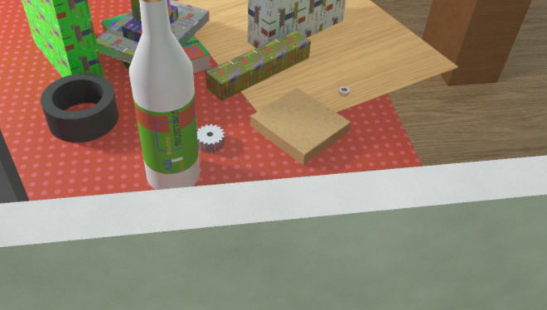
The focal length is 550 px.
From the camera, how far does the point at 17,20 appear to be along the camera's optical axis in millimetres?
1046

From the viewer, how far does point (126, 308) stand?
23.1cm

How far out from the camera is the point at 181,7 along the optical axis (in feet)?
3.301

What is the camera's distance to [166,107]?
2.142ft

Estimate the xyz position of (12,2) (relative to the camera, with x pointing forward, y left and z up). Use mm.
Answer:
(1091, 526, 308)

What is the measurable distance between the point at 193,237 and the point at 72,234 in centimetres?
4.3

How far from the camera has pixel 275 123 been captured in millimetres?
838

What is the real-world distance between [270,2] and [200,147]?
282 mm

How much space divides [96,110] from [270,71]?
0.991 ft

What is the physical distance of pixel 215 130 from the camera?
0.829m

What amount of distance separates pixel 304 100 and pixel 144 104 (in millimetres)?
304

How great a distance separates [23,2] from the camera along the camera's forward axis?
3.048 feet

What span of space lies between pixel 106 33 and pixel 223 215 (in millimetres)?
815

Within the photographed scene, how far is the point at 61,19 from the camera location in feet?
2.625

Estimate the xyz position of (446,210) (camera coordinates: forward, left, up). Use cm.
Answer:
(21.7, -6.7, -2.1)

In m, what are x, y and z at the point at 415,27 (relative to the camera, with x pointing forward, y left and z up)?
(2.676, -0.682, 0.611)

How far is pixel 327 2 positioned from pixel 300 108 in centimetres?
27.0

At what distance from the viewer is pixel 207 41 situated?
1.021 meters
